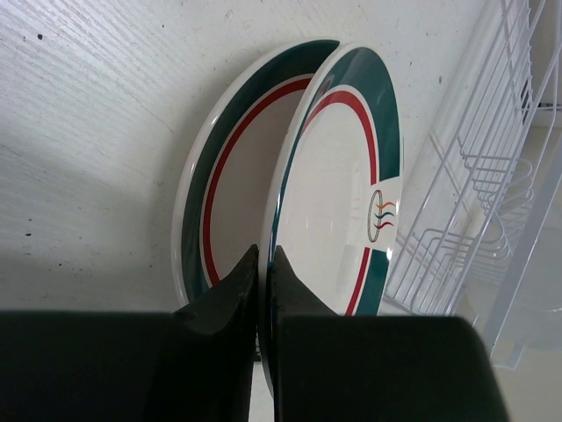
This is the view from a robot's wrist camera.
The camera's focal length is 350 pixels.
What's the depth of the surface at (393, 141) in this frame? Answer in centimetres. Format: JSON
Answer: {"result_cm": 24.0}
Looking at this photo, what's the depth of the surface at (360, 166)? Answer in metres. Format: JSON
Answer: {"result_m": 0.239}
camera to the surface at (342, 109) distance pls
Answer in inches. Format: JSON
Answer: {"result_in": 7.7}
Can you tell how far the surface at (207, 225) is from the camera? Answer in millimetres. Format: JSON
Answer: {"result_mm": 166}
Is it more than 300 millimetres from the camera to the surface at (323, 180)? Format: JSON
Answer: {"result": false}
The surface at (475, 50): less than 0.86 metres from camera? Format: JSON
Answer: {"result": true}
